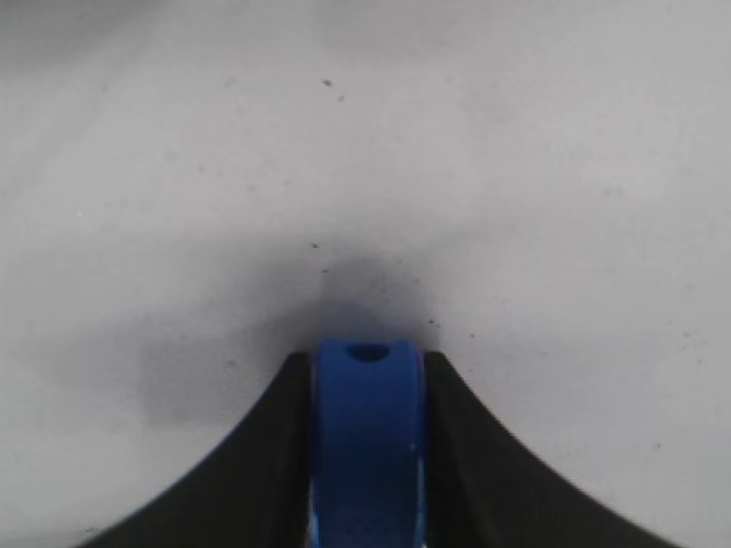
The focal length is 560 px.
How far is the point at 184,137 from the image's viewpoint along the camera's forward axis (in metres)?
0.10

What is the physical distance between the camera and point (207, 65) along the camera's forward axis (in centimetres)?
10.1

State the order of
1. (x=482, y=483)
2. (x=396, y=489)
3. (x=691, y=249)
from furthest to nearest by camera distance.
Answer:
(x=691, y=249) → (x=396, y=489) → (x=482, y=483)

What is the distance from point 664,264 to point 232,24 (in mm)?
97

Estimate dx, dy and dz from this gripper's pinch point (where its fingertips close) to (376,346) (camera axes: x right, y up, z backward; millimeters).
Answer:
(3, 8, 16)

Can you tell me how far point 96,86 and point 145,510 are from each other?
0.07 meters

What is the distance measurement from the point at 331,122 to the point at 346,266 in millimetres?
29

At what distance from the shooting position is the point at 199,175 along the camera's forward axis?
0.11 meters

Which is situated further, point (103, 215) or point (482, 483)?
point (103, 215)

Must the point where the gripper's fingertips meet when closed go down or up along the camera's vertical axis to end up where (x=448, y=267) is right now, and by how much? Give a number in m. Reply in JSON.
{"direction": "up", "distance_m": 0.022}

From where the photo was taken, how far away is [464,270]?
0.379ft

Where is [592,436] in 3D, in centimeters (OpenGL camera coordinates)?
(5.1, -4.2, -12.9)

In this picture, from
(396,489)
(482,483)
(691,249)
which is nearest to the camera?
(482,483)

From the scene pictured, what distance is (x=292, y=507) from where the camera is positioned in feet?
0.28

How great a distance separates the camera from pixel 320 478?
0.09 metres

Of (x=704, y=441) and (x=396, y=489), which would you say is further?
(x=704, y=441)

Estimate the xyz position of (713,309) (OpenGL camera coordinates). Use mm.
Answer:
(74, -12, -121)

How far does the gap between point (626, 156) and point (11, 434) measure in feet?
0.46

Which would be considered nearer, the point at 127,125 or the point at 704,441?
the point at 127,125

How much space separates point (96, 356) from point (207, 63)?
6.4 cm

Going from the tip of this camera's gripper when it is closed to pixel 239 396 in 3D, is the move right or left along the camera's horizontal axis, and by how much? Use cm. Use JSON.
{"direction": "left", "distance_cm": 2.7}

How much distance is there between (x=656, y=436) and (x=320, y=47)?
0.11 metres

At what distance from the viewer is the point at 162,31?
0.10 meters

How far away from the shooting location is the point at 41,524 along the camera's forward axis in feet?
0.42

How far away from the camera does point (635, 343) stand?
4.83 inches

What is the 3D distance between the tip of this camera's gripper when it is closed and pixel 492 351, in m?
0.03

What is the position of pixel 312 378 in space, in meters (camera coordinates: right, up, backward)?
(-0.011, -0.024, -0.107)
